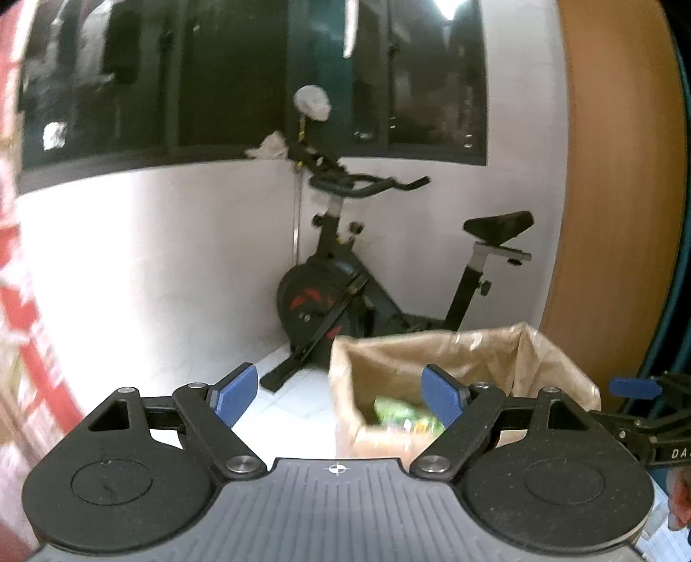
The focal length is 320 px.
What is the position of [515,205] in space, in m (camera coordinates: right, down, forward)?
(0.682, -0.326, 1.086)

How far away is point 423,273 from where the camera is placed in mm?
1382

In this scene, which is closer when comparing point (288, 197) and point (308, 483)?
point (308, 483)

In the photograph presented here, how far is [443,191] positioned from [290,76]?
106.8cm

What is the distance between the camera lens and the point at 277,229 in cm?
153.9

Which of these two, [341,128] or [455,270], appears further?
[341,128]

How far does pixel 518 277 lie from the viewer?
1.147m

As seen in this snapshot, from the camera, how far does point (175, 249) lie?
3.589 feet

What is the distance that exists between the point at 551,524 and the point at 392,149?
4.941 feet

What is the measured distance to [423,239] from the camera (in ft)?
4.374

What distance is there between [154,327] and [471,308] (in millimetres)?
1273

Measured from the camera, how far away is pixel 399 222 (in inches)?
53.95

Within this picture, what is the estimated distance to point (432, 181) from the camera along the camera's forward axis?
123.6cm

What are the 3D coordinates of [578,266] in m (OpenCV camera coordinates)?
(0.516, -0.050, 0.554)

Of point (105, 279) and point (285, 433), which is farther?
point (285, 433)

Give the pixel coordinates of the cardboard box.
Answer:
[340,367]

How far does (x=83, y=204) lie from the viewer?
2.454ft

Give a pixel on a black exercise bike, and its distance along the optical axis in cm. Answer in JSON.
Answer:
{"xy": [337, 298], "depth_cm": 130.1}

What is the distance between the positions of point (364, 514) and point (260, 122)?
1.696 meters
